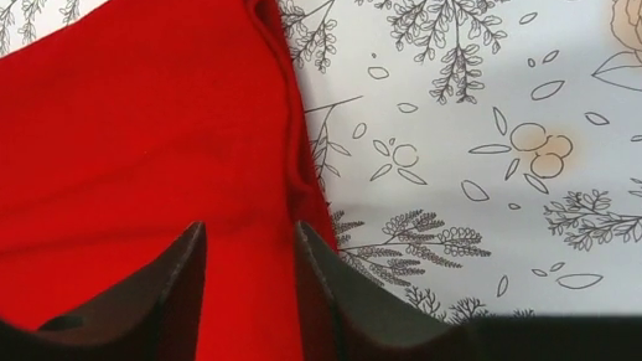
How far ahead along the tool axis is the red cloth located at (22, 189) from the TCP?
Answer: ~3.1 inches
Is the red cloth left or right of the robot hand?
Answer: left
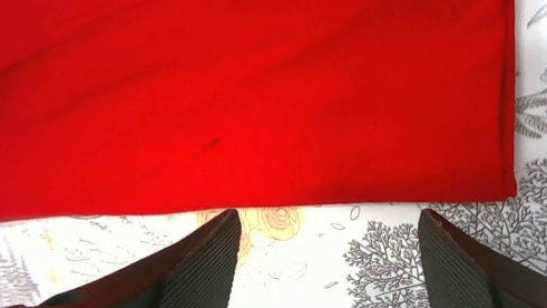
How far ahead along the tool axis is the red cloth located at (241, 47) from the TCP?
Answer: ~3.5 inches
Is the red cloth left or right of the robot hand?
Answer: left
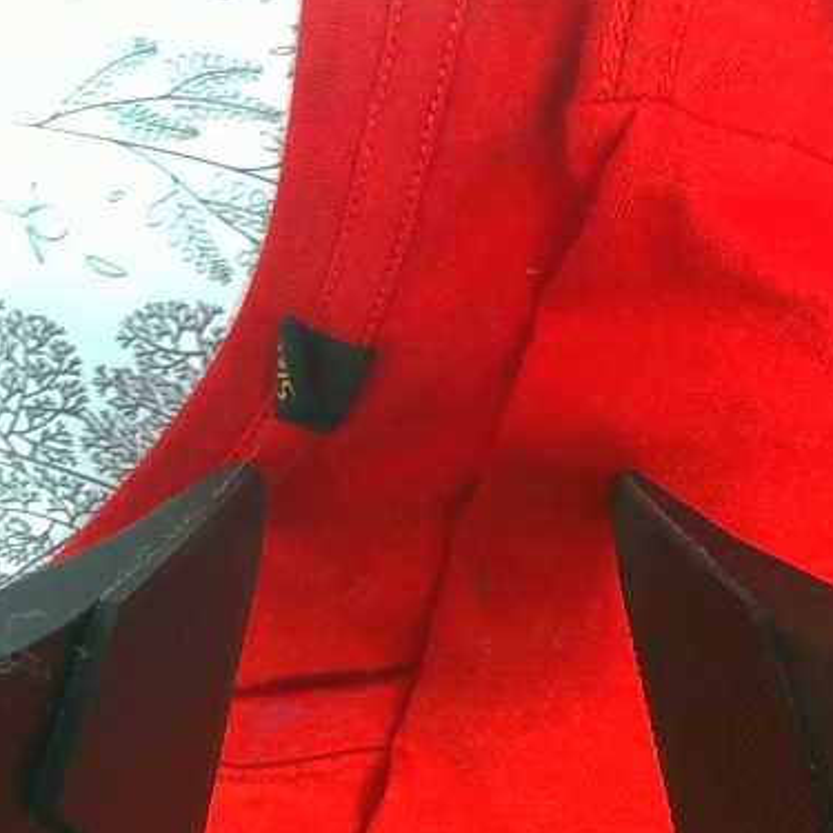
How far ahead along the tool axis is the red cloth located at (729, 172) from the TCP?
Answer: ~1.1 inches
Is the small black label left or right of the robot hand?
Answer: left
